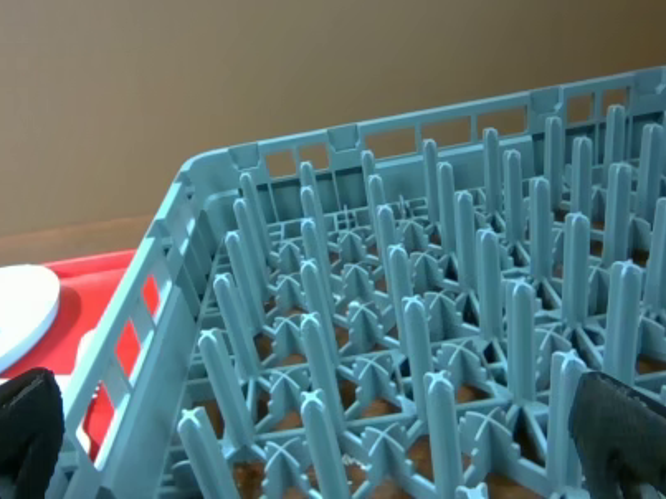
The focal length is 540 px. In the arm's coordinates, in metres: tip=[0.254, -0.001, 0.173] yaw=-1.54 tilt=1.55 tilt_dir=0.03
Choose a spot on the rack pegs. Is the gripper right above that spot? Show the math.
Rack pegs: pixel (488, 285)
Where the gripper would land: below the picture
Offset right in the picture ≈ 0.079 m
Offset up in the picture ≈ 0.197 m
Picture right, in the arm's axes = (cos(yaw), sin(yaw)) = (cos(-1.54), sin(-1.54)) = (0.031, -1.000)
Picture up, in the arm's axes = (-sin(yaw), cos(yaw)) = (1.000, 0.031)
Move = offset right * picture right + offset up * picture up = 0.079 * (0.031, -1.000) + 0.197 * (1.000, 0.031) = (0.199, -0.073) m
Target = tip + move = (0.254, -0.001) + (0.199, -0.073) = (0.453, -0.074) m
Distance to move = sqrt(0.199^2 + (-0.073)^2) = 0.212 m
Lined up (within 0.02 m)? 0.212 >= 0.02, so no
